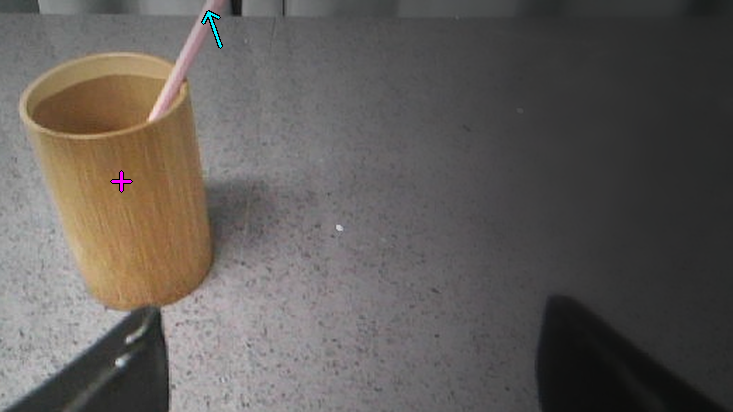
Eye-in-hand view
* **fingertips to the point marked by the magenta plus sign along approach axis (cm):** 22
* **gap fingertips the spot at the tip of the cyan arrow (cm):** 26
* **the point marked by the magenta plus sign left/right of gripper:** left
